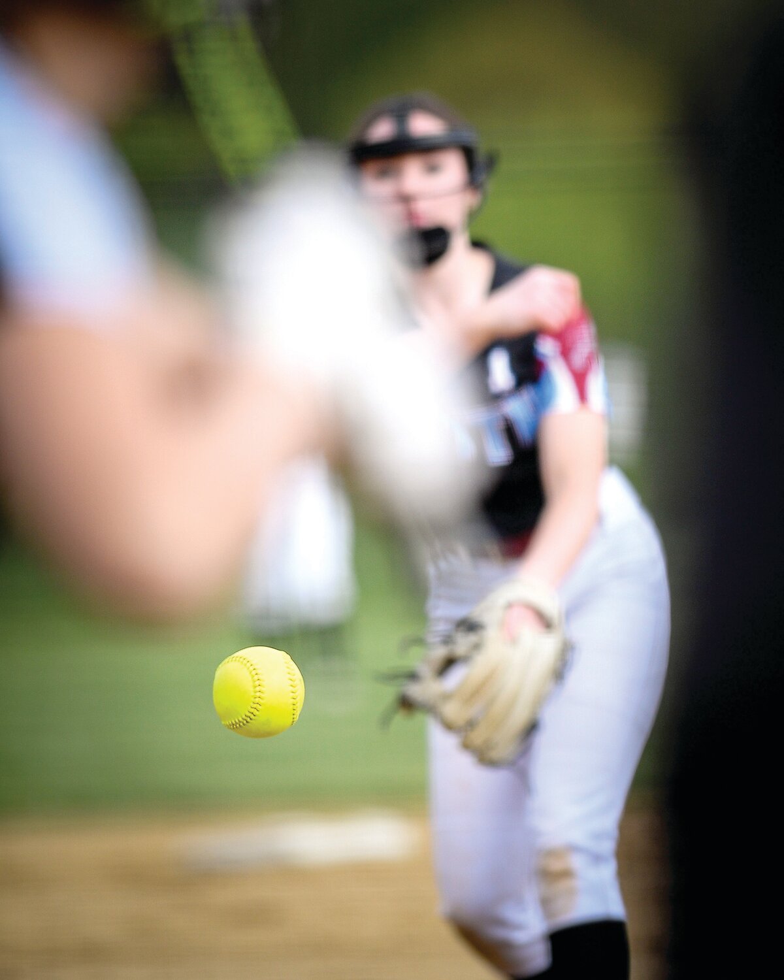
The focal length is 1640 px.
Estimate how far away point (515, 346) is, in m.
2.095
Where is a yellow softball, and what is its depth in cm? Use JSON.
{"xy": [258, 692], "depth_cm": 188.8}
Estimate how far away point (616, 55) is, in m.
2.263
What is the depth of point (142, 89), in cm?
221.1
